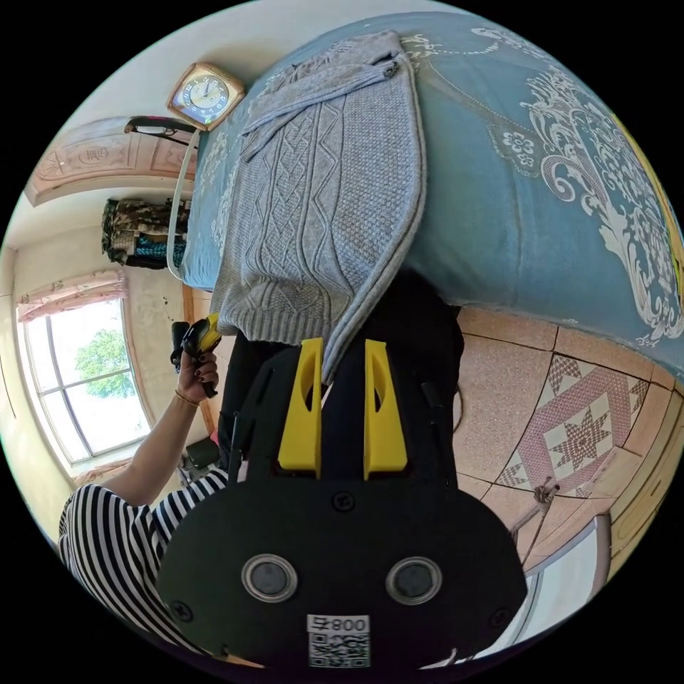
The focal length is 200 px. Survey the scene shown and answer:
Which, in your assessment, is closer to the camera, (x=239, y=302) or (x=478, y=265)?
(x=478, y=265)

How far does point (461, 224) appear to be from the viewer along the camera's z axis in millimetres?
159

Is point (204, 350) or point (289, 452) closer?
point (289, 452)

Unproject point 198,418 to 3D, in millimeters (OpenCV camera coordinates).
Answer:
(-2501, 1213, 2776)

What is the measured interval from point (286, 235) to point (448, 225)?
0.810 feet

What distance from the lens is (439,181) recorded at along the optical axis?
15.7 centimetres

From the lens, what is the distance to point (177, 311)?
2.268 m

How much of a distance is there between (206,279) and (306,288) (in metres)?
0.530

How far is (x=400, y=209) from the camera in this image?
0.582 feet

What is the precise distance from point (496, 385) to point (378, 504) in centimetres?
78.2

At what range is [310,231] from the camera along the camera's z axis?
26.2 centimetres

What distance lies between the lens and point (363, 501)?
44mm

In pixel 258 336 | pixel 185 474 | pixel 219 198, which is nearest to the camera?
pixel 258 336

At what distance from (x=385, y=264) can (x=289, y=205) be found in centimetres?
23.6

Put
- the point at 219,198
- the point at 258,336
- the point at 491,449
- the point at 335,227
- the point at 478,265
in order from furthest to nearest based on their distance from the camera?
the point at 491,449, the point at 219,198, the point at 258,336, the point at 335,227, the point at 478,265

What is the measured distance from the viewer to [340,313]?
322mm

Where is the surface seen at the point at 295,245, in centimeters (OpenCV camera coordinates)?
(-7.6, -16.0, 28.4)

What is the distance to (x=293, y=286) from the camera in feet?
1.136

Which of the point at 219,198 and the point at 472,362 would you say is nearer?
the point at 219,198

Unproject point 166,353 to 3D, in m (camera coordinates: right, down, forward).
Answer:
(-2.598, 0.074, 2.240)

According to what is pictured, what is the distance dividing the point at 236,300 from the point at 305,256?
0.208 m

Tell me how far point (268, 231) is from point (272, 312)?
156 mm

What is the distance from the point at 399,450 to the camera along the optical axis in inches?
2.48
